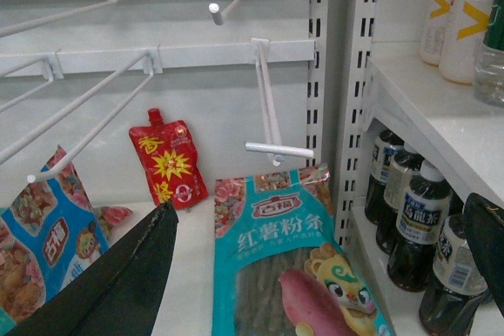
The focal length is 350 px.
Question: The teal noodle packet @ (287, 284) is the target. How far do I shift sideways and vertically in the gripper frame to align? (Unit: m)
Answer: 0.008 meters to the left, 0.289 meters down.

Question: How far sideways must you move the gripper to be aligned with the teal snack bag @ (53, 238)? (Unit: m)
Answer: 0.222 meters to the left.

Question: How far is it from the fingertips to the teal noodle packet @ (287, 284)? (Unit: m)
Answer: About 0.349 meters.

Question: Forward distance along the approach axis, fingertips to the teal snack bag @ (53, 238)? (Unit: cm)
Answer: About 15.4 centimeters.

